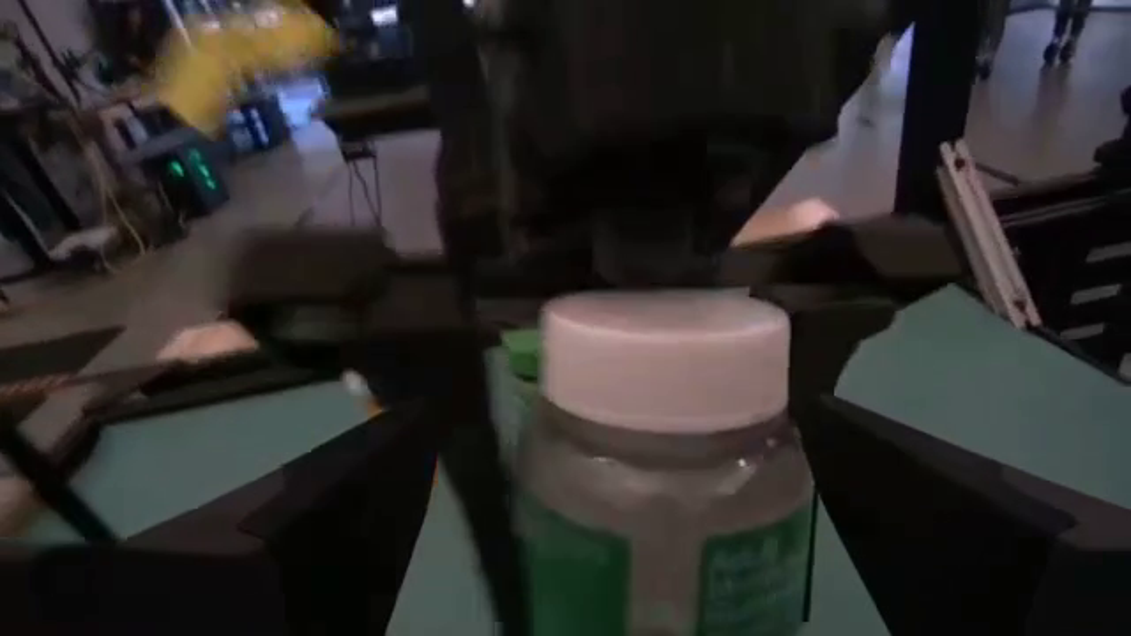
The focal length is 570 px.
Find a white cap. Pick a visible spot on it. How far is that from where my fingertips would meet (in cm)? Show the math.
Where the fingertips would meet: pixel (623, 423), depth ≈ 11.0 cm
White cap: pixel (665, 361), depth ≈ 9.8 cm
Forward = object depth - fingertip depth = 9.8 - 11.0 = -1.2 cm
Right of the fingertips ≈ 0.6 cm
Down from the fingertips ≈ -1.3 cm
Straight-line distance = √(forward² + right² + down²) = √((-1.2)² + 0.6² + (-1.3)²) = 1.9 cm
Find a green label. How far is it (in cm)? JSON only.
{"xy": [755, 562], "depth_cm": 10.2}
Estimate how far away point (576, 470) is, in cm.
10.6
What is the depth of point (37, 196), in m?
3.293
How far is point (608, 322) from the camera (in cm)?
10.5
